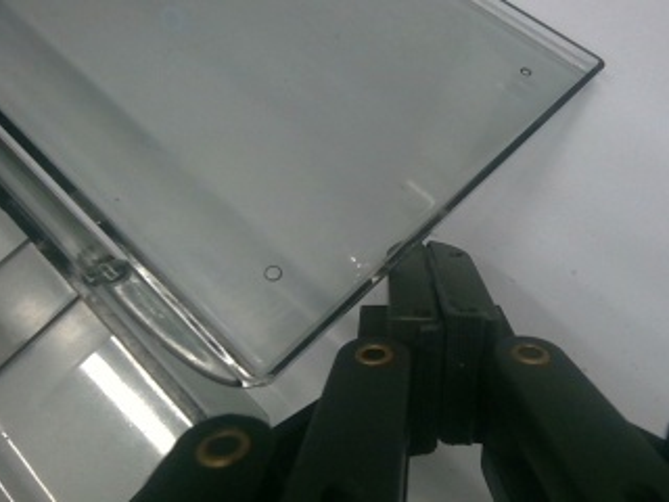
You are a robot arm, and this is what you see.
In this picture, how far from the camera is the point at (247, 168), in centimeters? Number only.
13.0

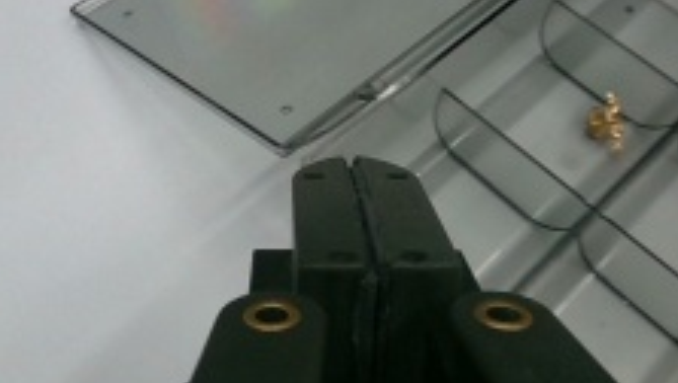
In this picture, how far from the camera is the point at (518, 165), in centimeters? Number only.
23.1

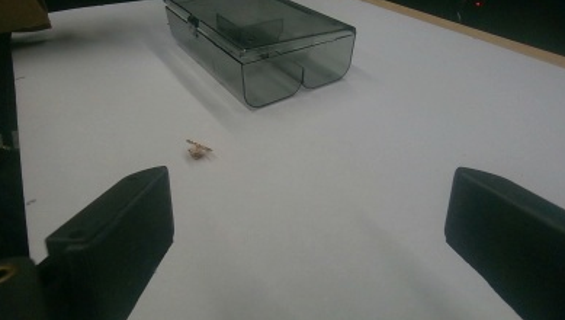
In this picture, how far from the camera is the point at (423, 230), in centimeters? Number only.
18.4

